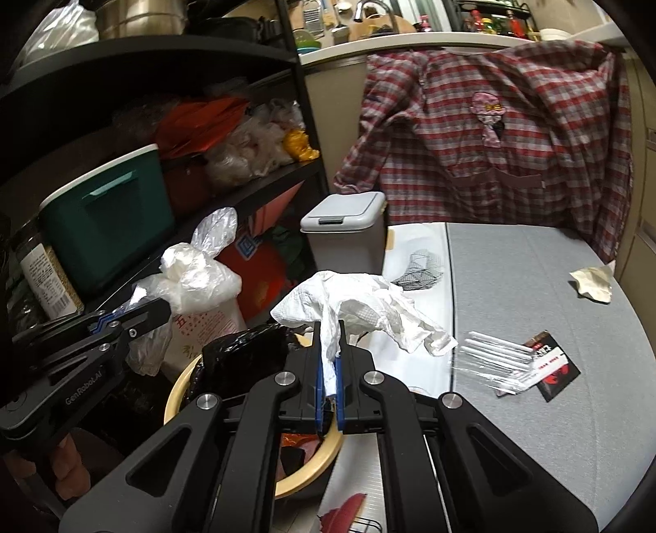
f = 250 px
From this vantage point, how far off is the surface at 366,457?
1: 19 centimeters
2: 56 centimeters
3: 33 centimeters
1
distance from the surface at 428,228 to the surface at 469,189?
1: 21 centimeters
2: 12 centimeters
1
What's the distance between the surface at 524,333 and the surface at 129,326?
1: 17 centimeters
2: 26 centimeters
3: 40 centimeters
3
